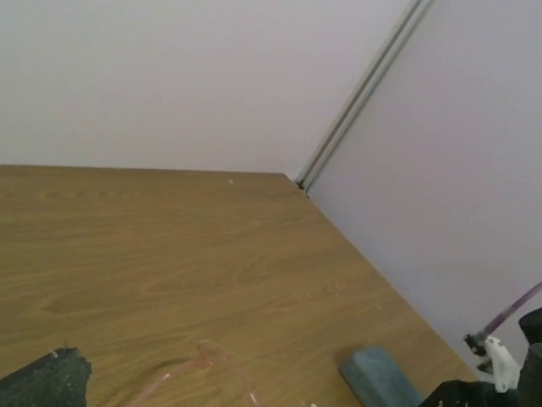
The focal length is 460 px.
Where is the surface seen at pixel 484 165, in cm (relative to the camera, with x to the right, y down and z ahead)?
(36.9, -6.7, 76.9)

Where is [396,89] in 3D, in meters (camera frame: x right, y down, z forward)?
(0.244, -0.221, 0.875)

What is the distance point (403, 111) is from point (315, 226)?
280 mm

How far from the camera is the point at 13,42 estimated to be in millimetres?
490

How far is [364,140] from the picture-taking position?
36.39 inches

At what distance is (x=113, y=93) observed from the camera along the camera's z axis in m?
0.602

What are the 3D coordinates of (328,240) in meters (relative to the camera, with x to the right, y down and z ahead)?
(0.105, 0.068, 0.834)

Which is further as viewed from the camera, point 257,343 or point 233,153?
point 233,153

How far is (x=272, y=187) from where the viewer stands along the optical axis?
0.892m

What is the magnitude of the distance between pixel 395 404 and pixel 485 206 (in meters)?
0.403

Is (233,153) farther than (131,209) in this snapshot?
Yes

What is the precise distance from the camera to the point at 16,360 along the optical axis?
0.391 metres

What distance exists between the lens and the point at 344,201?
0.959 m

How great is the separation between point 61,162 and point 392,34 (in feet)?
2.034

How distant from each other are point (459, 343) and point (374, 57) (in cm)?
56.0

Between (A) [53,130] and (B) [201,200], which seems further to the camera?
(B) [201,200]

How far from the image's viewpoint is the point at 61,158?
2.032 ft

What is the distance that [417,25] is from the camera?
2.763 ft

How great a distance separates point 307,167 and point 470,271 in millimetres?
401

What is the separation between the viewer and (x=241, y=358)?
510mm

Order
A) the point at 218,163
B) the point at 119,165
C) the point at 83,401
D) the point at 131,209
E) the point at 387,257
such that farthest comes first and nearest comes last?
the point at 387,257 → the point at 218,163 → the point at 119,165 → the point at 131,209 → the point at 83,401

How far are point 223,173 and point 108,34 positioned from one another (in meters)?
0.344

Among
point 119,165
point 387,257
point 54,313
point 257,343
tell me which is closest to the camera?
point 54,313
